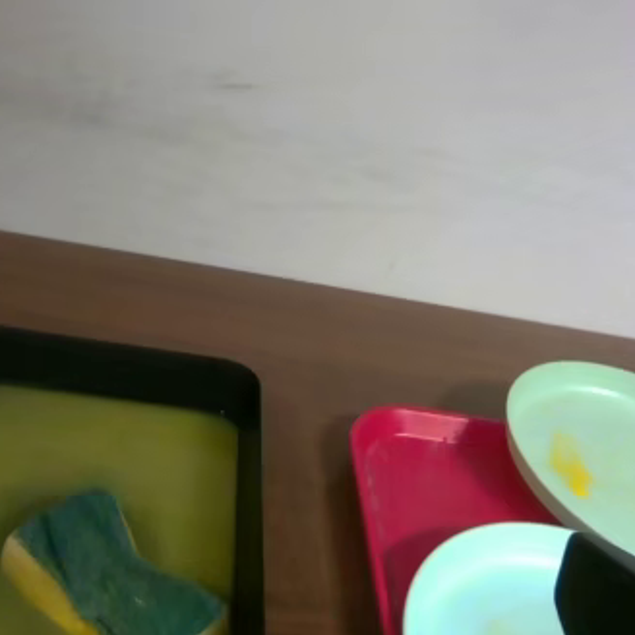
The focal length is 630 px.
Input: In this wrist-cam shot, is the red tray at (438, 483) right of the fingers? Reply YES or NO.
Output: YES
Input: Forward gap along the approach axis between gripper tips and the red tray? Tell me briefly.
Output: 24 cm forward.
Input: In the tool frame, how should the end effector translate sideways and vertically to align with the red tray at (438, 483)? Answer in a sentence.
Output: It's 11 cm right and 17 cm down in the gripper's frame.
